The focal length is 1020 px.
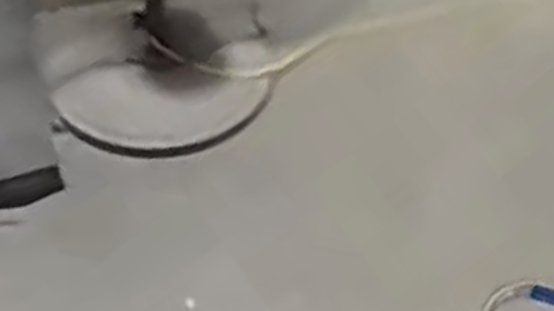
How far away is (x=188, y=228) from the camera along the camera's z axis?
1.672m

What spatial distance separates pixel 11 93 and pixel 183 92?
302 millimetres

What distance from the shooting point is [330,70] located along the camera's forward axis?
80.43 inches

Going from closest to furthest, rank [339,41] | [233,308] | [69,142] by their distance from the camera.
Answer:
[233,308]
[69,142]
[339,41]

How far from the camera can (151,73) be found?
191.8 cm

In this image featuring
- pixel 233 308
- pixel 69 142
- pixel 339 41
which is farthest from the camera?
pixel 339 41

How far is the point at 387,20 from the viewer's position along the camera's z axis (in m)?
2.092

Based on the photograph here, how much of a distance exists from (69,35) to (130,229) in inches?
17.52

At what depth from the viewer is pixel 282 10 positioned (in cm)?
217.8

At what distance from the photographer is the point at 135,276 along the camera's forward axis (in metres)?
1.656

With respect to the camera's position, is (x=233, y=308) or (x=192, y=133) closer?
(x=233, y=308)

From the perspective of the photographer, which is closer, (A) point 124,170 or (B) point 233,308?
(B) point 233,308

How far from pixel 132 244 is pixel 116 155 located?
0.233 meters

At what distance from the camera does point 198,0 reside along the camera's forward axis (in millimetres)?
2227

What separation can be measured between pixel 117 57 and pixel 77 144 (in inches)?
7.05

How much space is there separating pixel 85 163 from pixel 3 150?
0.452 ft

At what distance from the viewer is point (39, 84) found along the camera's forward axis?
1.877 m

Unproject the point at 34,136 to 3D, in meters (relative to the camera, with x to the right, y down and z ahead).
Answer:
(-0.417, -0.032, 1.817)

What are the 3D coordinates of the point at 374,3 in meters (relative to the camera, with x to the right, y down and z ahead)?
(0.200, -0.314, 2.104)

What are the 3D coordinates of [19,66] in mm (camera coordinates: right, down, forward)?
(-461, -160, 1899)

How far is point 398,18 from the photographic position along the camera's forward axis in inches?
81.83

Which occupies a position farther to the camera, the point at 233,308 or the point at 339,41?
the point at 339,41

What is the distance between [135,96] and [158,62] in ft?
0.249
